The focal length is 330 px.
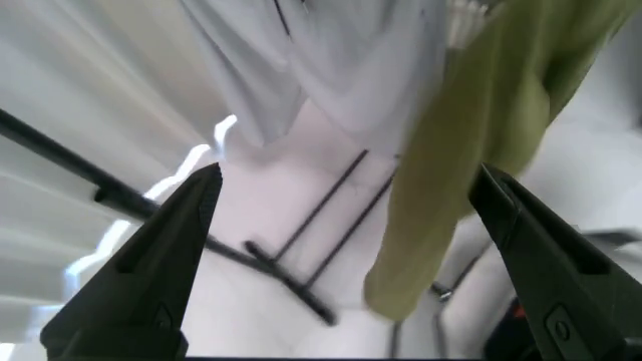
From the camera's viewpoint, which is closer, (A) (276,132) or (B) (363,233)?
(A) (276,132)

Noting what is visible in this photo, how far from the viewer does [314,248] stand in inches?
43.81

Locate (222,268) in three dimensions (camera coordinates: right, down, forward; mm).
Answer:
(-348, 307, 1160)

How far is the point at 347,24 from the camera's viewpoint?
516mm

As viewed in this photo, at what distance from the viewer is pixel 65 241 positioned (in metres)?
1.169

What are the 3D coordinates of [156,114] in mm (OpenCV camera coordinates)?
(-588, -243, 1169)

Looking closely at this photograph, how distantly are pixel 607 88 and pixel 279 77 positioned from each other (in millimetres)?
1184

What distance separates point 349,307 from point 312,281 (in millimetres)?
145

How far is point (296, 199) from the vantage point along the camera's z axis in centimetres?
121.0

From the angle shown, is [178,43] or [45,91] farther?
[178,43]

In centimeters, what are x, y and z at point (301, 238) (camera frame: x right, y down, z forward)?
(-6.5, 19.5, 113.7)

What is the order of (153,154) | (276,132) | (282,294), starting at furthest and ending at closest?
(153,154)
(282,294)
(276,132)

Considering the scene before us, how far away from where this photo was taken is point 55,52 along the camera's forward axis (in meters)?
0.849

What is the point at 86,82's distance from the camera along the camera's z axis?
94.5 centimetres

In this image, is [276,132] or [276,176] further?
[276,176]

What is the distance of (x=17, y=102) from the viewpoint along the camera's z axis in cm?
84.9

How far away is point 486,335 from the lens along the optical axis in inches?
26.90

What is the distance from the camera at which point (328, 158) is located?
4.102ft

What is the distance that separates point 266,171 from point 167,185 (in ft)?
1.431

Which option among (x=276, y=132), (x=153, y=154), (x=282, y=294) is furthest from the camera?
(x=153, y=154)

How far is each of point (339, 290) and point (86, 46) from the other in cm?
102.1

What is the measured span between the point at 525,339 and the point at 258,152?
41.39 inches

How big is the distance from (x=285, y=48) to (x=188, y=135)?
0.911 meters
